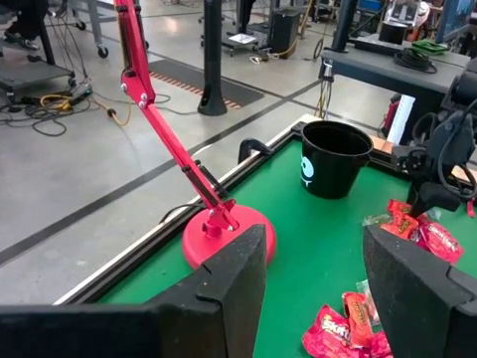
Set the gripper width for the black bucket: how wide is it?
5.0 in
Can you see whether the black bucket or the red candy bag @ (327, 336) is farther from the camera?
The black bucket
